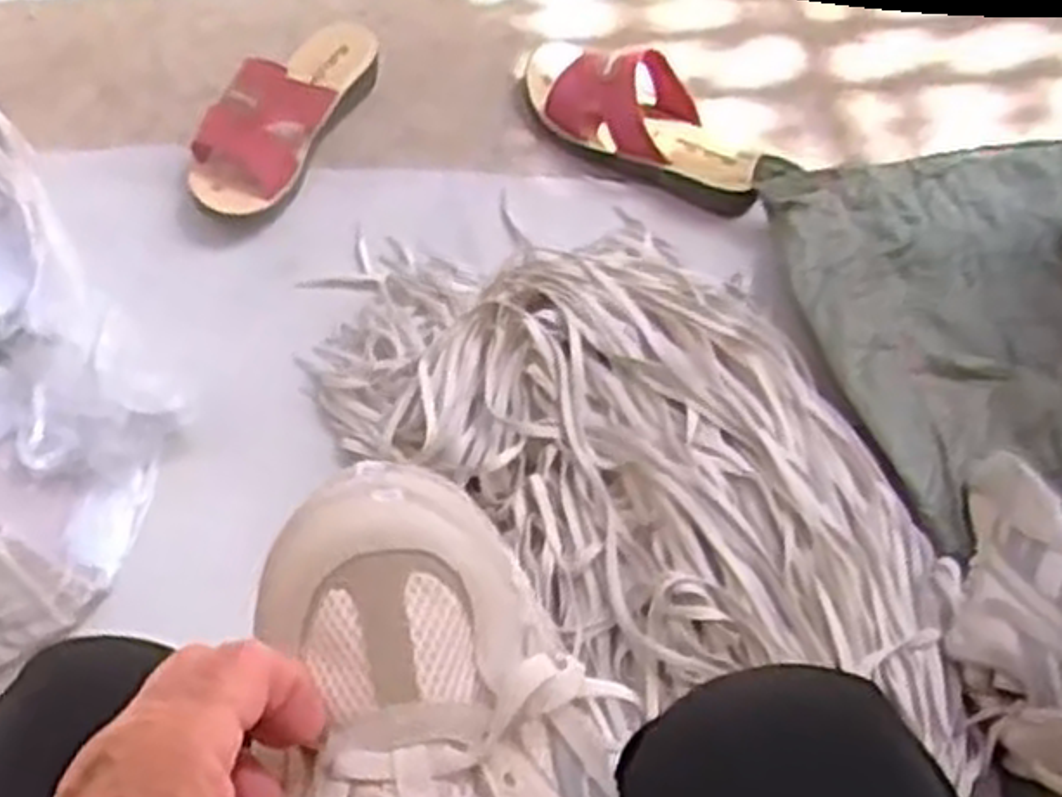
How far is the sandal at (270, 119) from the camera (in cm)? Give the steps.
Edge pixels: (350, 22), (211, 212)
True span ≈ 19.8 cm
Span in pixels = √((350 − 211)² + (212 − 22)²) = 235 px
Focal length ≈ 1290 px
Depth = focal length × true span / span in pixels = 1290 × 19.8 / 235 = 108.7 cm
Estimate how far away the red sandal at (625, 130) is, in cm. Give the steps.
Edge pixels: (524, 60), (758, 163)
True span ≈ 21.6 cm
Span in pixels = √((758 − 524)² + (163 − 60)²) = 256 px
Depth = focal length × true span / span in pixels = 1290 × 21.6 / 256 = 108.8 cm
